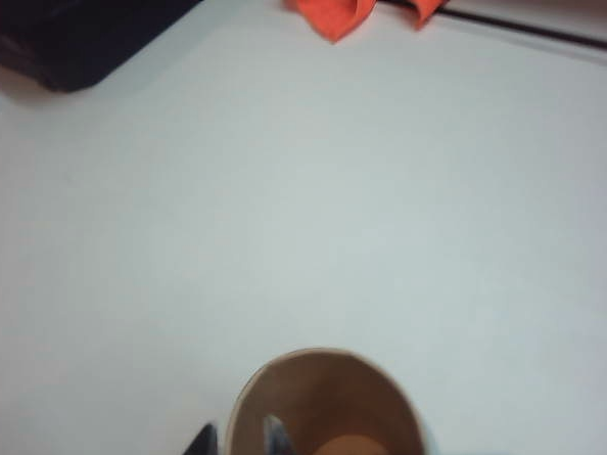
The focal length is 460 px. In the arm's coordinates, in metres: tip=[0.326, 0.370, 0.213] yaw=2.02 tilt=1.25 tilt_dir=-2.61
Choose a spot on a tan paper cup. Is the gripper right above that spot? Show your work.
Tan paper cup: pixel (329, 423)
Where the gripper would land: below the image
Offset right in the image ~ -0.007 m
Offset up in the image ~ 0.049 m
Image right, in the arm's axes = (cos(yaw), sin(yaw)) = (cos(2.02), sin(2.02)) = (-0.434, 0.901)
Image up, in the arm's axes = (-sin(yaw), cos(yaw)) = (-0.901, -0.434)
Move = offset right * image right + offset up * image up = -0.007 * (-0.434, 0.901) + 0.049 * (-0.901, -0.434) = (-0.041, -0.028) m
New position = tip + move = (0.326, 0.370) + (-0.041, -0.028) = (0.285, 0.342) m
Length of the move = sqrt((-0.041)**2 + (-0.028)**2) = 0.050 m
Lined up (within 0.02 m)? 0.050 >= 0.02, so no
